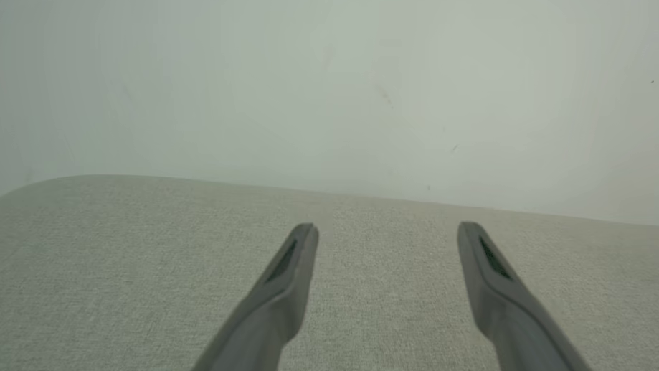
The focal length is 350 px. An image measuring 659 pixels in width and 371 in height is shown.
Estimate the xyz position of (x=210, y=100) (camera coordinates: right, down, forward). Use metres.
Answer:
(-0.186, -0.135, 0.581)

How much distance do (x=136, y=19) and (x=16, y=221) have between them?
1.121 feet

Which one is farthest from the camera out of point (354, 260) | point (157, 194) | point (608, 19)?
point (608, 19)

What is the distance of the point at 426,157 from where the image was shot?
0.603 m

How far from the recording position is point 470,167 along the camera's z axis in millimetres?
608

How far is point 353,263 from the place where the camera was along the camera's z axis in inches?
10.84

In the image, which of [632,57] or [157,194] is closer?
[157,194]

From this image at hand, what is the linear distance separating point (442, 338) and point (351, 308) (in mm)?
62

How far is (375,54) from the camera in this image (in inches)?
20.98

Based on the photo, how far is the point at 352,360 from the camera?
20.2cm

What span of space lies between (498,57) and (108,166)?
0.672 m

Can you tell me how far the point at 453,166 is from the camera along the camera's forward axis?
1.995 ft

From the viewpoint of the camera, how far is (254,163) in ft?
2.054

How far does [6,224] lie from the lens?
31.3 cm

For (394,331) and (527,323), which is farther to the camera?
(394,331)

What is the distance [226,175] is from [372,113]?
274 mm

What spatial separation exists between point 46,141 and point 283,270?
2.312ft

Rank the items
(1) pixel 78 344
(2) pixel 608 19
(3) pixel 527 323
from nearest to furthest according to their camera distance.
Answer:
(3) pixel 527 323, (1) pixel 78 344, (2) pixel 608 19

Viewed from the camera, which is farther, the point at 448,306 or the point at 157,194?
the point at 157,194

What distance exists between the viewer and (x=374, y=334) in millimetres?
217

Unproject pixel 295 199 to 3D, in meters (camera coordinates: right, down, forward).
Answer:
(-0.034, 0.015, 0.371)

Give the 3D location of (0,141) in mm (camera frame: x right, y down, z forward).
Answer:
(-536, -72, 625)

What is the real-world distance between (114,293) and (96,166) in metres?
0.478
